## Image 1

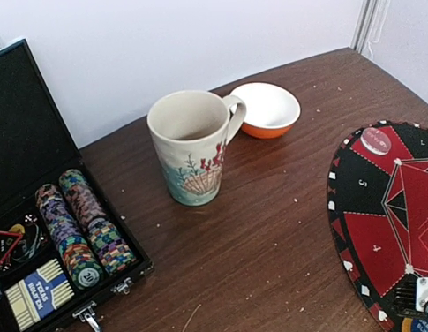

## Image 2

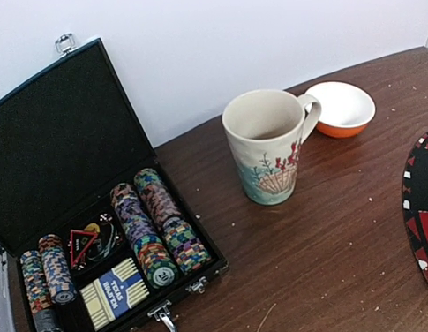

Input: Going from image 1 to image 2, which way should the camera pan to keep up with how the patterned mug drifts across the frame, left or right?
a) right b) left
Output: a) right
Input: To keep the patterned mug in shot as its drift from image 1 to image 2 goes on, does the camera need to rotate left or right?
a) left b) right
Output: b) right
